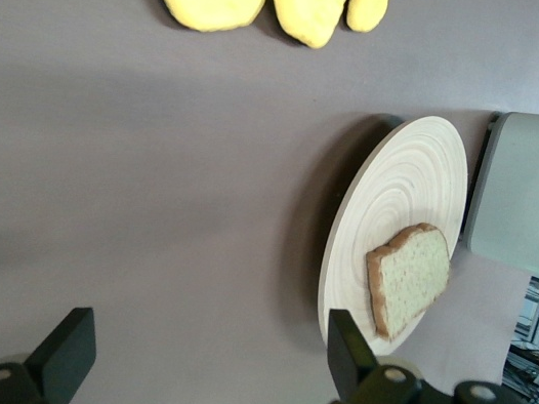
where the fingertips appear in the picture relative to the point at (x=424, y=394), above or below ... Above.
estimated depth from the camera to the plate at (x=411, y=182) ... 46.6 cm.
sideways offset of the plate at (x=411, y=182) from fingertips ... Right by 21.6 cm.
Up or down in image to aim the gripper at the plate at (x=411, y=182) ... Up.
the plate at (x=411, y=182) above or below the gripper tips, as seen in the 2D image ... Above.
